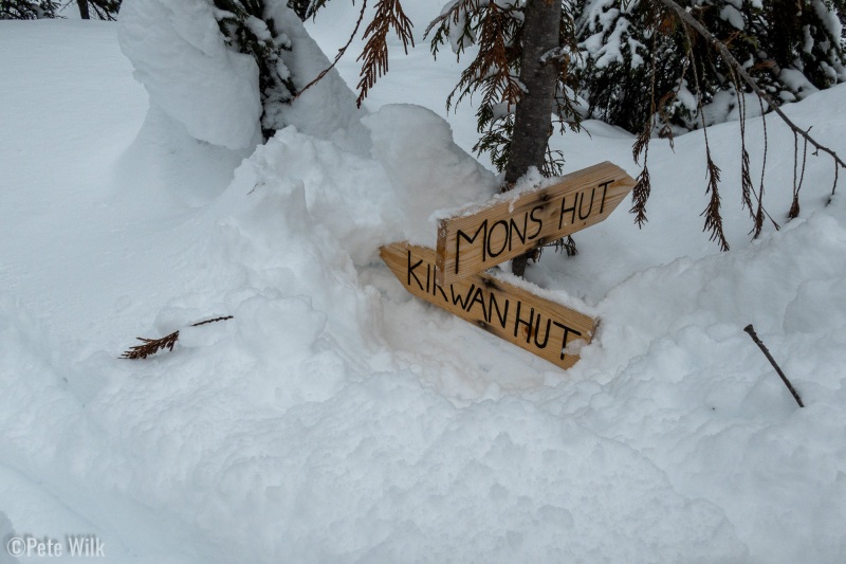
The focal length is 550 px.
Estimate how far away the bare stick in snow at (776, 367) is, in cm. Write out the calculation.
Edges: (746, 325), (802, 407)
True size ≈ 28.9 cm
Size in pixels = sqrt((802 - 746)^2 + (407 - 325)^2) = 99 px
Depth = focal length * true size / size in pixels = 550 * 28.9 / 99 = 160.6 cm
